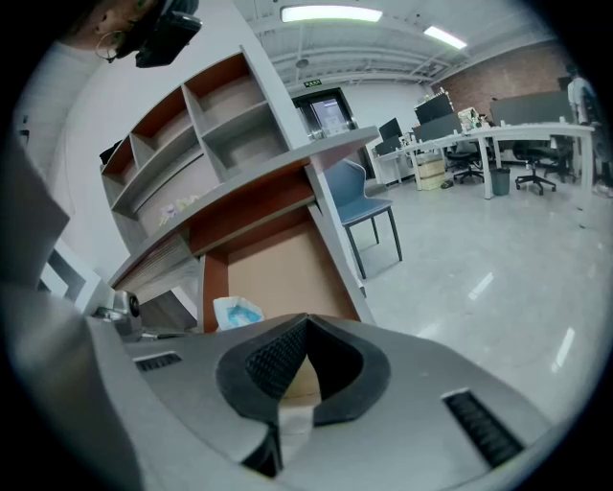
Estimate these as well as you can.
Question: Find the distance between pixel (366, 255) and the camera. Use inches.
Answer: 46.1 inches

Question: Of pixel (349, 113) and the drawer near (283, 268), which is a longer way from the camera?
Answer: Pixel (349, 113)

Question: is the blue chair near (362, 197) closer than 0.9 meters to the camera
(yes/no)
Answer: No

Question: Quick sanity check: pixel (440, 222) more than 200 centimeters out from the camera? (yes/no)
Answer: No

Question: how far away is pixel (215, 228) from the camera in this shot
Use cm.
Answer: 19.5 centimeters

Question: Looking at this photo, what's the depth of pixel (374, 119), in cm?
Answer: 258.3 centimeters

